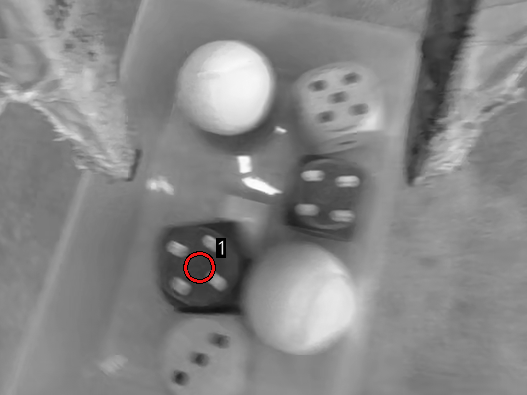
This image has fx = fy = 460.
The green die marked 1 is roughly 0.056 meters across.
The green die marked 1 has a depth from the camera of 0.284 meters.
